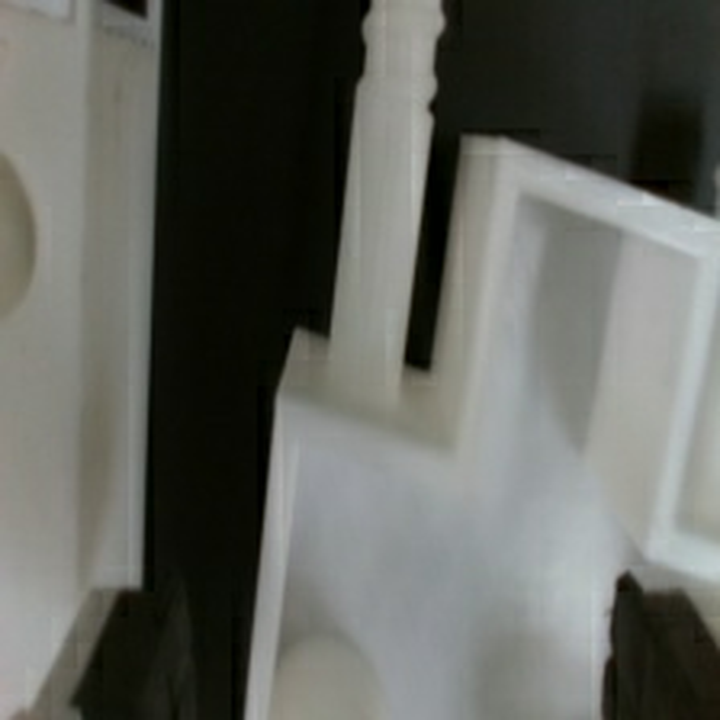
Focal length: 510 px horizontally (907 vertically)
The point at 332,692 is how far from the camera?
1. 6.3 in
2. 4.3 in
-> 2
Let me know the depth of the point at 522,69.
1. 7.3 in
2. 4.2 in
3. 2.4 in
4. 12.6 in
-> 2
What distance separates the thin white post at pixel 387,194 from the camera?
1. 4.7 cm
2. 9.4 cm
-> 2
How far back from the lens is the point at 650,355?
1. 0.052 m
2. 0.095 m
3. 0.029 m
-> 2
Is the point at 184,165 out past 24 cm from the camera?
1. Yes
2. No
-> 2
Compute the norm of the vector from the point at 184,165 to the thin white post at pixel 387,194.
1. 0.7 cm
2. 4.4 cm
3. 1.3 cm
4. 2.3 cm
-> 2
